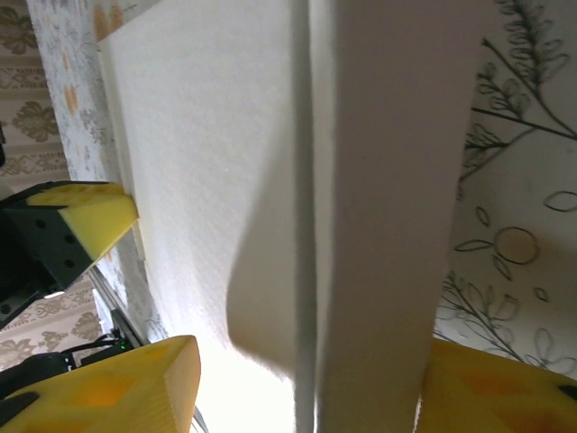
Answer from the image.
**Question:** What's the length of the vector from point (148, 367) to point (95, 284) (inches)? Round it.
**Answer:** around 28 in

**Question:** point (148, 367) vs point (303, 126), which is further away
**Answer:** point (148, 367)

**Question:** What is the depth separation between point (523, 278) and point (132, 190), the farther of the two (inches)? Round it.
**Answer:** around 5 in

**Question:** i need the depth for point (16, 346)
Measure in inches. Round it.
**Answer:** around 26 in

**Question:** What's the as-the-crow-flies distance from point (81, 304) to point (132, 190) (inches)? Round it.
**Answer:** around 26 in

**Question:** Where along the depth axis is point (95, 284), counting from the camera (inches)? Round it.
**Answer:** around 27 in

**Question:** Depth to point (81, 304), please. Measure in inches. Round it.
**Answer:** around 29 in

